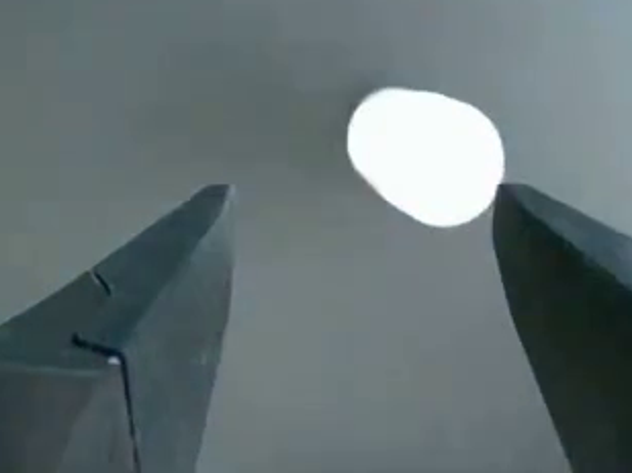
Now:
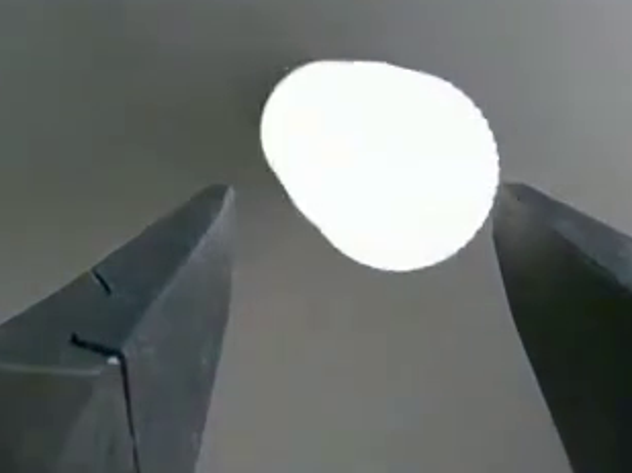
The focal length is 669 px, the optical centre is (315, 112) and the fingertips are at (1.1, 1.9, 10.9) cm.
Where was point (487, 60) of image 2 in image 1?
[515, 101]
